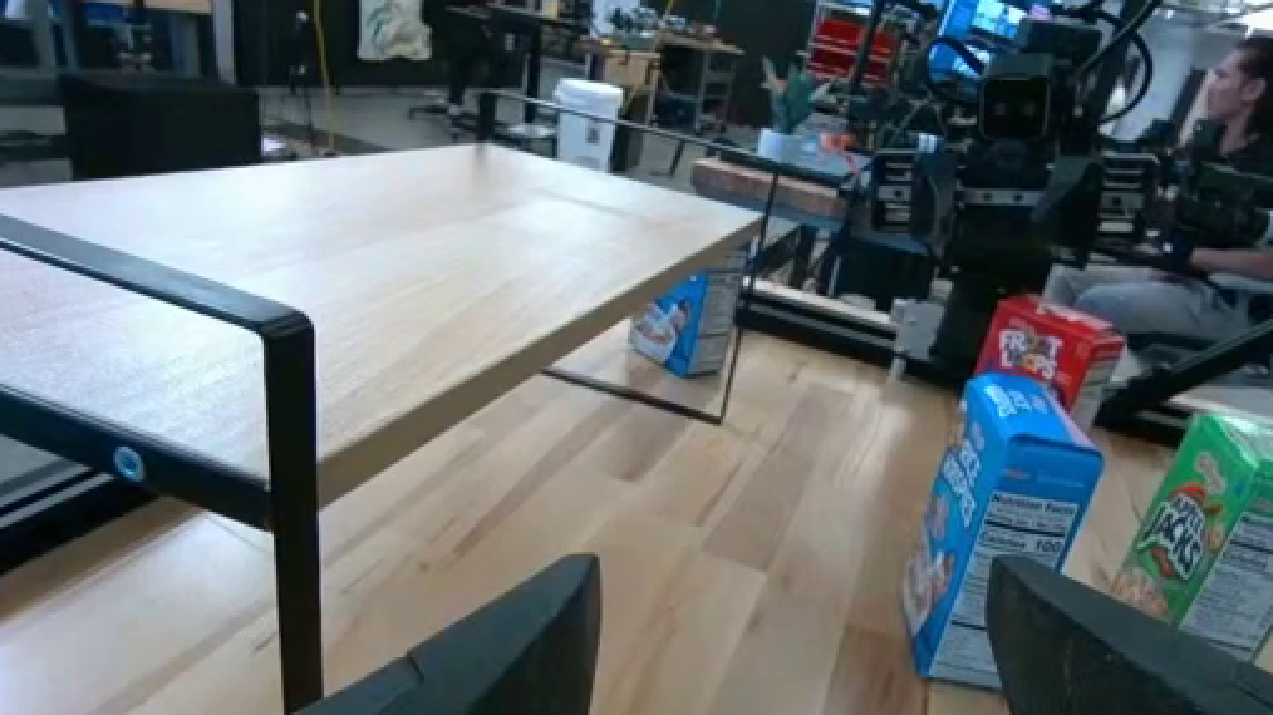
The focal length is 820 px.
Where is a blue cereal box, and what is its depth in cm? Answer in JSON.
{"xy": [1018, 470], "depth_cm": 31.9}
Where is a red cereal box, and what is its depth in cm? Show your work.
Pixel: (1053, 344)
Edges: (991, 329), (1109, 379)
Apparent size = √((1109 − 991)² + (379 − 329)²) = 128 px
Actual size ≈ 8.1 cm
Depth = focal length × actual size / apparent size = 820 × 8.1 / 128 = 51.9 cm
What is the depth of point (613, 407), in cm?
56.0
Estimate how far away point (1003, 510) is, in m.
0.33
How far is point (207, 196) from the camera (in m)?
0.31
